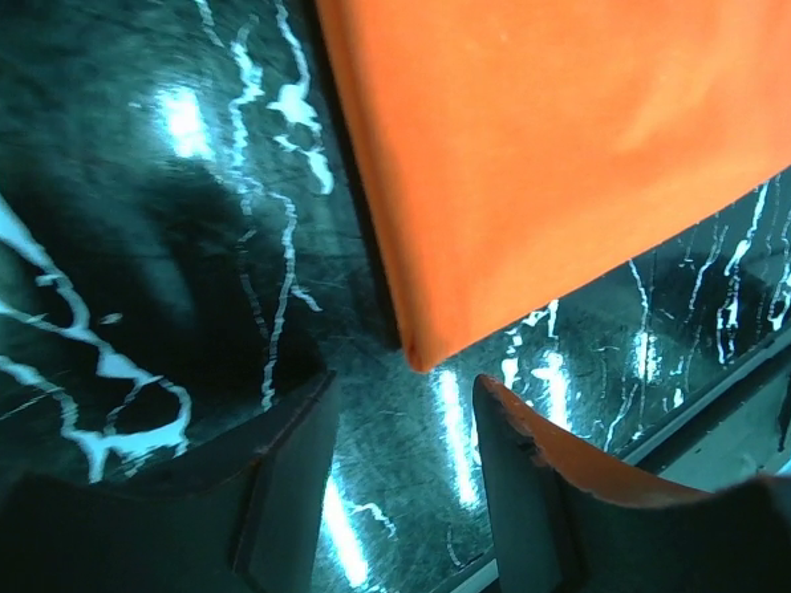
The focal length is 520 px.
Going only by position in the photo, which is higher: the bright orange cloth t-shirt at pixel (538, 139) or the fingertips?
the bright orange cloth t-shirt at pixel (538, 139)

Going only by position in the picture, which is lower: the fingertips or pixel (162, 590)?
pixel (162, 590)

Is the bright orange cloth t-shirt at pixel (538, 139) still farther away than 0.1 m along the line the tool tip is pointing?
no

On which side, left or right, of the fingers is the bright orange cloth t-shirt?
right

